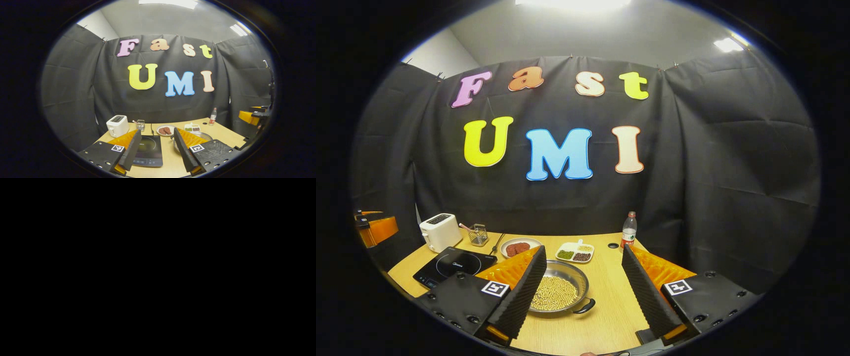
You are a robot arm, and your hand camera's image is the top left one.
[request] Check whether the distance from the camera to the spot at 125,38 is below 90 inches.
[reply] Yep.
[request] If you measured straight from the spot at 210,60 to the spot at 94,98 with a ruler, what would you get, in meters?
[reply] Roughly 1.831 meters.
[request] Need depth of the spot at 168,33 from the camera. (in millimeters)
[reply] Roughly 988 millimeters.
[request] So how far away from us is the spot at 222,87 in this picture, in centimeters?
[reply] Roughly 92.1 centimeters.
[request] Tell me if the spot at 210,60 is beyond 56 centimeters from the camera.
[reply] Yep.
